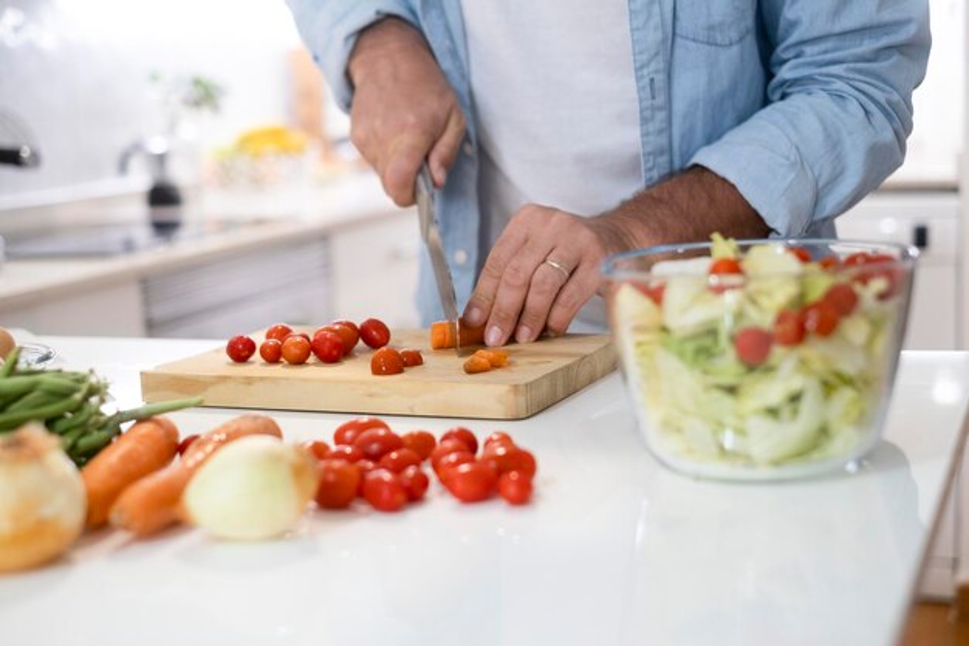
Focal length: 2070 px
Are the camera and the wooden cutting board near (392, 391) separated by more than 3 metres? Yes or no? No
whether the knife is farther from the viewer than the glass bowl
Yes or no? Yes
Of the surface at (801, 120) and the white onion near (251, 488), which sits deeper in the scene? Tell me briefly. The surface at (801, 120) is the more distant one.
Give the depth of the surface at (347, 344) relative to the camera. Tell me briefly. It's roughly 1.86 metres from the lens.
